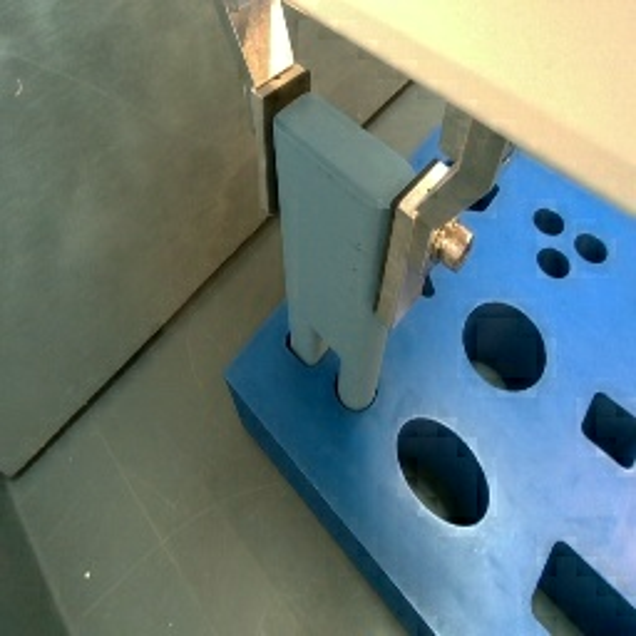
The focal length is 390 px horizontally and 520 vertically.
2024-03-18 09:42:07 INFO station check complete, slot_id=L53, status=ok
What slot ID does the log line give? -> The log line gives the slot ID as L53.
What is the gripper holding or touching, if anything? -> A grey-blue two-pronged piece
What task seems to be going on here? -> A robot seems to be putting a part into matching holes in a board, or taking it out.
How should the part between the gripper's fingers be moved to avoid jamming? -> Keep it straight and move it slowly
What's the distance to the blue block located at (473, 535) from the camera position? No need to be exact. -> Around 17 centimetres
